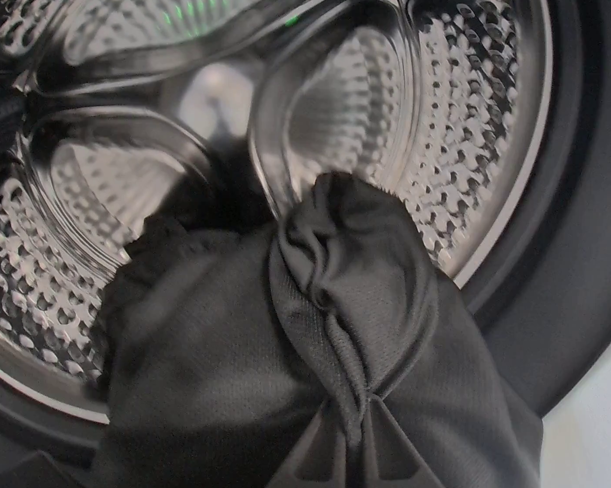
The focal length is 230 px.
Tell me how far it is between the spot at (248, 82) and the spot at (306, 75). Answer in centimetres. Format: JSON -> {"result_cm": 6.0}
Say which is more distant from the camera: the spot at (248, 82) or the spot at (163, 165). Format: JSON -> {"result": "spot at (163, 165)"}
please estimate depth for the spot at (254, 104)
Answer in centimetres. Format: JSON -> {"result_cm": 20.3}
From this vantage point, how far off is the spot at (280, 101), in centimetres? Format: JSON -> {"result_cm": 21.2}
For this image, determine the depth of the spot at (275, 76). Answer in centimetres. Format: JSON -> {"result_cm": 19.6}
Would the spot at (306, 75) be more than 30 centimeters from the camera in this shot? Format: JSON -> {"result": false}
